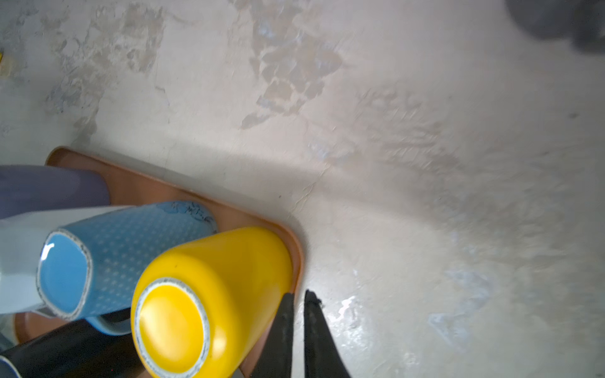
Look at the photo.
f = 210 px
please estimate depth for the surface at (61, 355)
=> 176 mm.
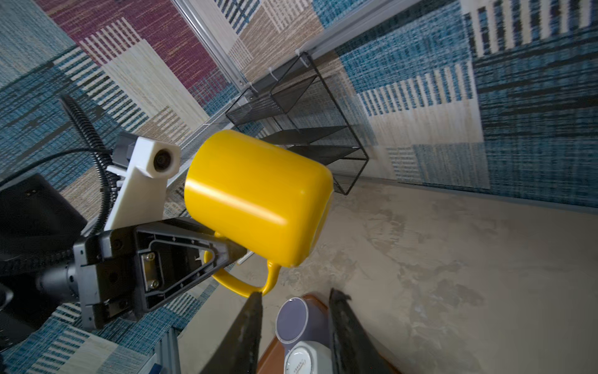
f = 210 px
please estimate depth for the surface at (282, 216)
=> 133 mm.
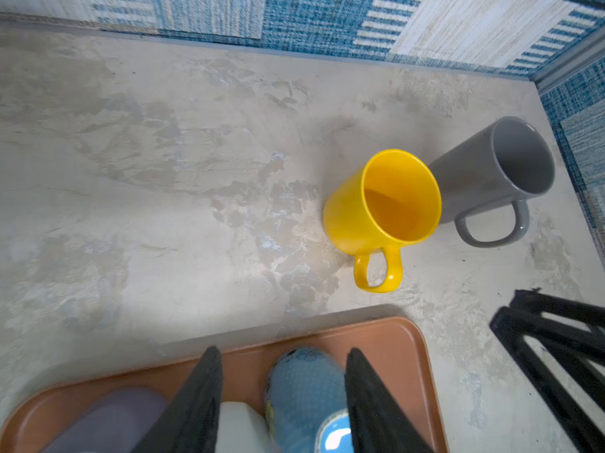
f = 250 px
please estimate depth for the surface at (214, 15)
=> 309 mm.
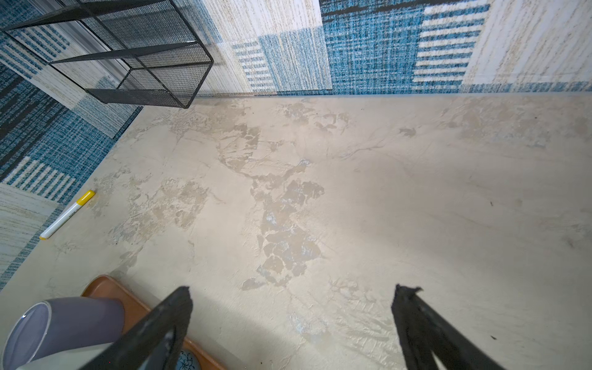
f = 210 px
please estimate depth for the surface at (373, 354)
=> 209 mm.
